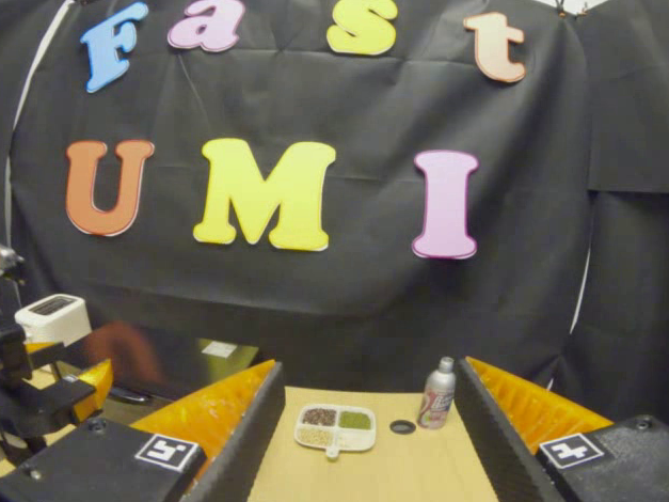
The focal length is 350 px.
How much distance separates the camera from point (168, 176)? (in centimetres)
Roughly 73.6 cm.
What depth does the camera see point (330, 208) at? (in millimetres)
Roughly 746 mm.
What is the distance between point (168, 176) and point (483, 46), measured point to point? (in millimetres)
Roughly 908 mm.
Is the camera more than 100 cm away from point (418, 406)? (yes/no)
No.
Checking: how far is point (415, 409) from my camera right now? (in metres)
Roughly 0.647 m.
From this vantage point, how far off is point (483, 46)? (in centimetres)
Roughly 68.7 cm.
